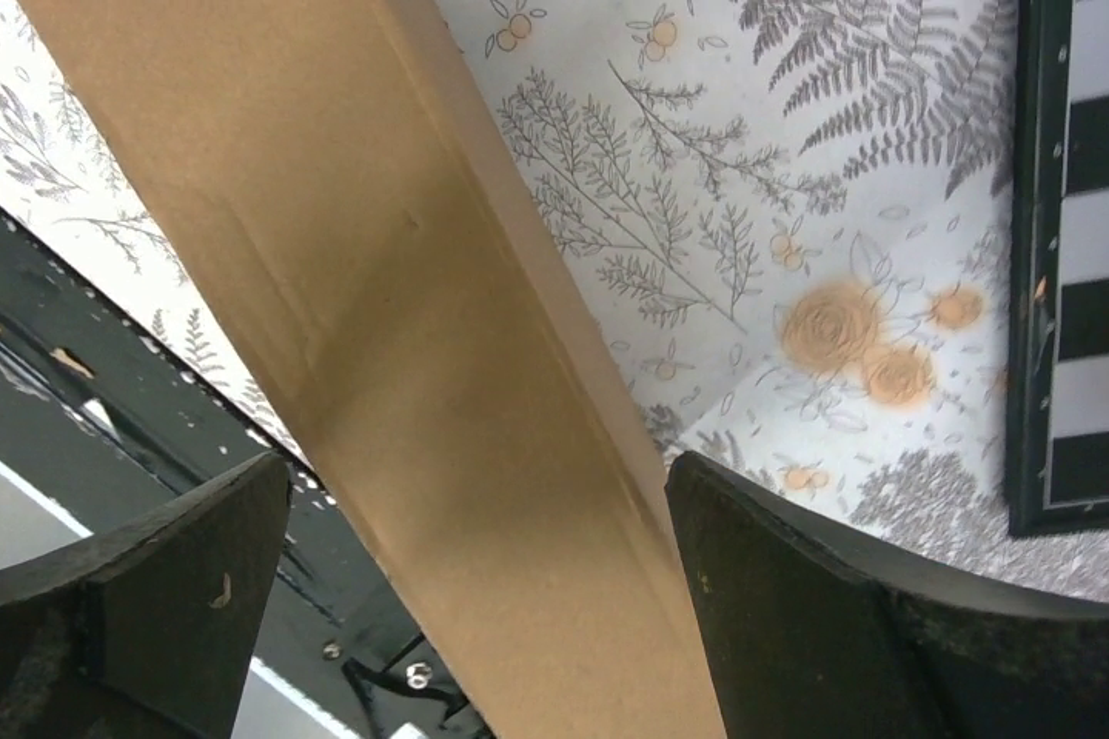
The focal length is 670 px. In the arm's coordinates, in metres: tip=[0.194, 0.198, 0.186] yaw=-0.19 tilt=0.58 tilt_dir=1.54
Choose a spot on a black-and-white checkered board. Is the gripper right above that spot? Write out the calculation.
Black-and-white checkered board: at (1066, 481)
Spot straight below the gripper: (477, 458)
Error right in the image ≈ 0.253 m
Error up in the image ≈ -0.075 m
Image right, in the arm's axes = (cos(yaw), sin(yaw)) = (cos(-0.19), sin(-0.19)) = (0.982, -0.189)
Image up, in the arm's axes = (-sin(yaw), cos(yaw)) = (0.189, 0.982)
Move = error right · image right + error up · image up = 0.253 · (0.982, -0.189) + (-0.075) · (0.189, 0.982) = (0.234, -0.121) m
New position = tip + move = (0.194, 0.198) + (0.234, -0.121) = (0.428, 0.077) m
Distance to move = √(0.234² + (-0.121)²) = 0.263 m
Lined up (within 0.02 m)? 0.263 ≥ 0.02, so no
